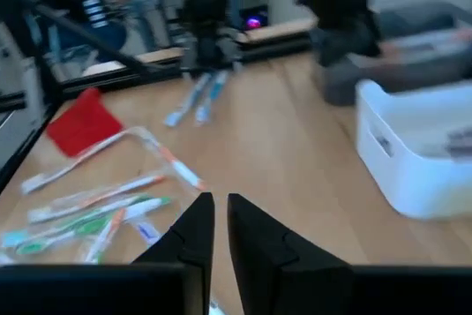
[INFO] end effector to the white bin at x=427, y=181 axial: 11.3 centimeters
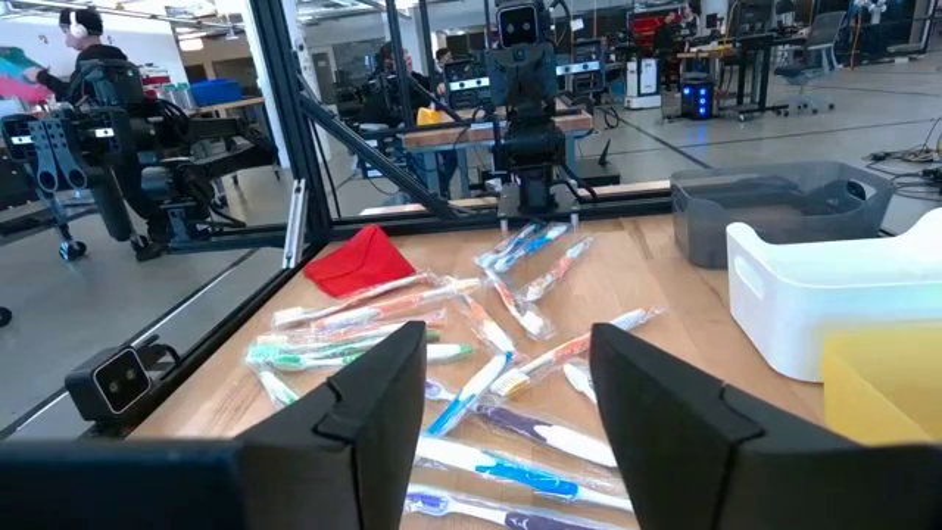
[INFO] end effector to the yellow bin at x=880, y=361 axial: 15.1 centimeters
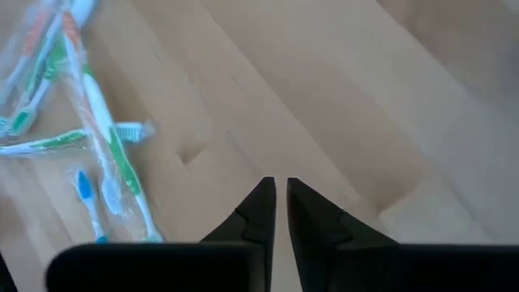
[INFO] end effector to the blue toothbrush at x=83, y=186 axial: 10.6 centimeters
